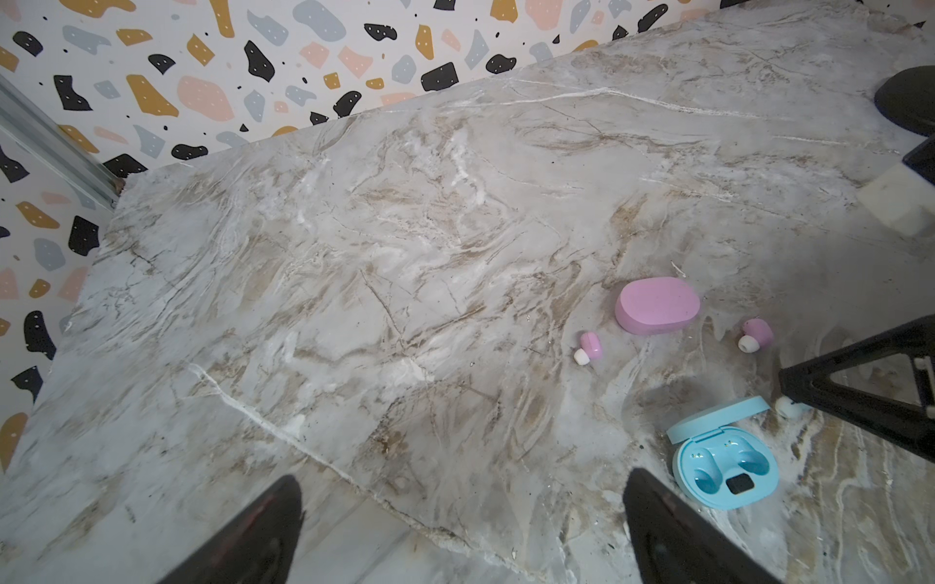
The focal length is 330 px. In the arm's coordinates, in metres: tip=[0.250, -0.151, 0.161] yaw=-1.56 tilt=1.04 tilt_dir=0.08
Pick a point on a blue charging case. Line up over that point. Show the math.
Blue charging case: pixel (725, 471)
Where the gripper would land: (482, 517)
Error right in the picture ≈ 0.154 m
Error up in the picture ≈ 0.020 m
Picture right, in the arm's axes = (cos(yaw), sin(yaw)) = (cos(-1.56), sin(-1.56)) = (0.011, -1.000)
Picture up, in the arm's axes = (-sin(yaw), cos(yaw)) = (1.000, 0.011)
Move = error right · picture right + error up · picture up = 0.154 · (0.011, -1.000) + 0.020 · (1.000, 0.011) = (0.022, -0.154) m
New position = tip + move = (0.250, -0.151) + (0.022, -0.154) = (0.272, -0.305) m
Length of the move = √(0.022² + (-0.154)²) = 0.156 m
Lined up to begin with (within 0.02 m)? 0.156 ≥ 0.02, so no
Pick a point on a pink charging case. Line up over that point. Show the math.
Pink charging case: pixel (657, 302)
Where the gripper would land: (482, 517)
Error right in the picture ≈ 0.144 m
Error up in the picture ≈ 0.132 m
Picture right, in the arm's axes = (cos(yaw), sin(yaw)) = (cos(-1.56), sin(-1.56)) = (0.011, -1.000)
Picture up, in the arm's axes = (-sin(yaw), cos(yaw)) = (1.000, 0.011)
Move = error right · picture right + error up · picture up = 0.144 · (0.011, -1.000) + 0.132 · (1.000, 0.011) = (0.134, -0.143) m
New position = tip + move = (0.250, -0.151) + (0.134, -0.143) = (0.384, -0.294) m
Length of the move = √(0.134² + (-0.143)²) = 0.196 m
Lined up to begin with (within 0.02 m)? 0.196 ≥ 0.02, so no
